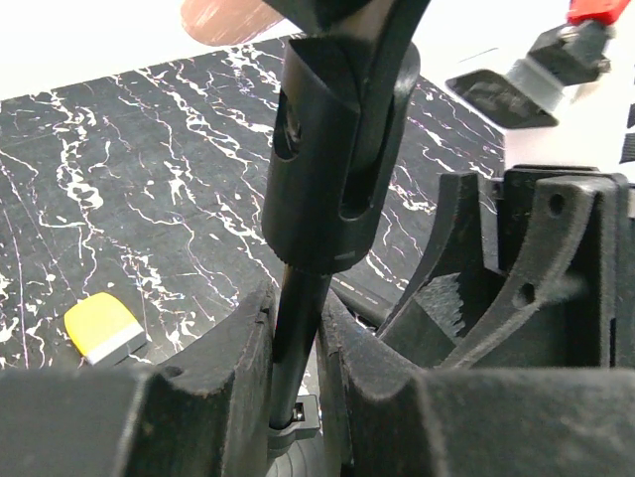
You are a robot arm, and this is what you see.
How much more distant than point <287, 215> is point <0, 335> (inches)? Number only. 8.7
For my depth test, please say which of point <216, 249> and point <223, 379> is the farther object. point <216, 249>
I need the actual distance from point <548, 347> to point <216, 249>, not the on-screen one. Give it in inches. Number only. 11.9
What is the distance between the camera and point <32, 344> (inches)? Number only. 12.3
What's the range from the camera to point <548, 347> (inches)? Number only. 6.4
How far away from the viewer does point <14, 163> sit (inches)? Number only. 16.3
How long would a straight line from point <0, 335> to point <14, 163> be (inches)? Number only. 7.5
